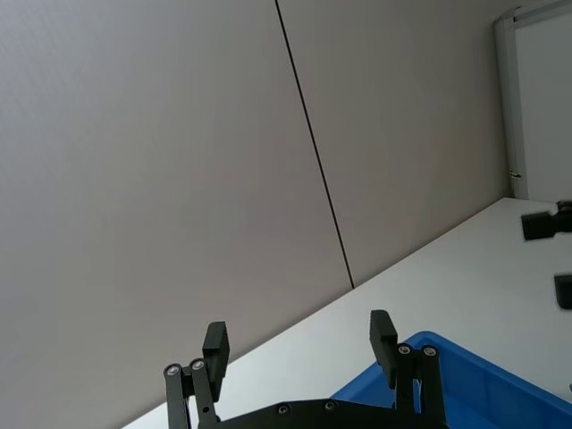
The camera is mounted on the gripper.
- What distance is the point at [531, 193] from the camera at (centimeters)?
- 73.1 centimeters, roughly.
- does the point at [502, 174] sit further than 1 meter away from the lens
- Nope
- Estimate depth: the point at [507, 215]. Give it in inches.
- Close to 27.3 inches.
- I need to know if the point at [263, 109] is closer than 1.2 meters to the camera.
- Yep
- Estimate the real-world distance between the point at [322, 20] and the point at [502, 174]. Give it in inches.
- 20.8 inches or so.
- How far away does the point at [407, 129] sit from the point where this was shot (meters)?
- 0.621 meters, roughly.
